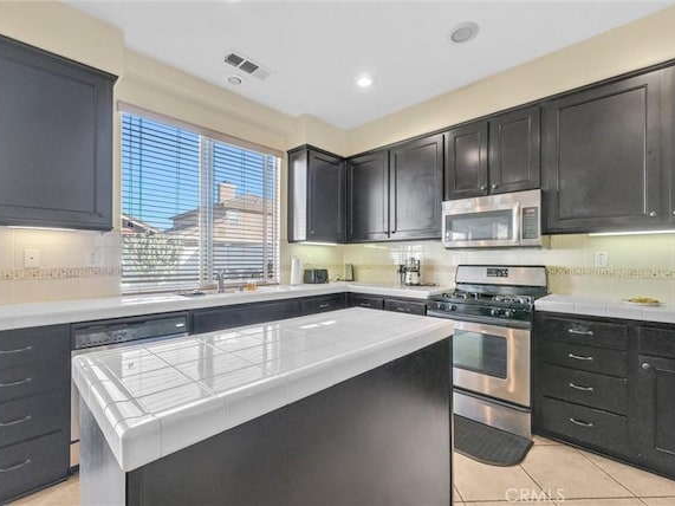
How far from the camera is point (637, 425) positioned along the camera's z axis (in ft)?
6.11

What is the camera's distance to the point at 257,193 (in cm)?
356

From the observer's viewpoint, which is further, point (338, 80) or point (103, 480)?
point (338, 80)

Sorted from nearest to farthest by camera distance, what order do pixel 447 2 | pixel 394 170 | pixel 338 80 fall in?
pixel 447 2
pixel 338 80
pixel 394 170

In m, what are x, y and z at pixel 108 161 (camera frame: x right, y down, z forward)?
(-1.54, -0.62, 2.24)

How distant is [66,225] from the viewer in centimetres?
209

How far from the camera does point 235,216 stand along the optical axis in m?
3.37

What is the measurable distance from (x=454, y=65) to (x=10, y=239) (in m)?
3.35

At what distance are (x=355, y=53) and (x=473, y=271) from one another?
2.10 metres

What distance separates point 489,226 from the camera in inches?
106

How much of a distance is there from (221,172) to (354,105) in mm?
1507

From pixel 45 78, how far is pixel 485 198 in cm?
312

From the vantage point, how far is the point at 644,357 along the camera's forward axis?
6.05ft

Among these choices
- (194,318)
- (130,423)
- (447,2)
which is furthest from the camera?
(194,318)

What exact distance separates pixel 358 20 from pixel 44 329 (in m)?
2.60

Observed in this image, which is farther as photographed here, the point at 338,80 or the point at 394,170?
the point at 394,170

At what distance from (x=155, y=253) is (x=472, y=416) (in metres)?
2.86

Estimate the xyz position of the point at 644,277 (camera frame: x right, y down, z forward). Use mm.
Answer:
(2177, 171, 2265)

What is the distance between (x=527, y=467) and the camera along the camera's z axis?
1.92 meters

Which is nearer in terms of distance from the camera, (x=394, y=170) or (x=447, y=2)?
(x=447, y=2)

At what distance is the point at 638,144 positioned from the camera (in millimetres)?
2069

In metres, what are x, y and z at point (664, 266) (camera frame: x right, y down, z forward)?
(2.25, 0.09, 2.19)

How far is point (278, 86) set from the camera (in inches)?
118
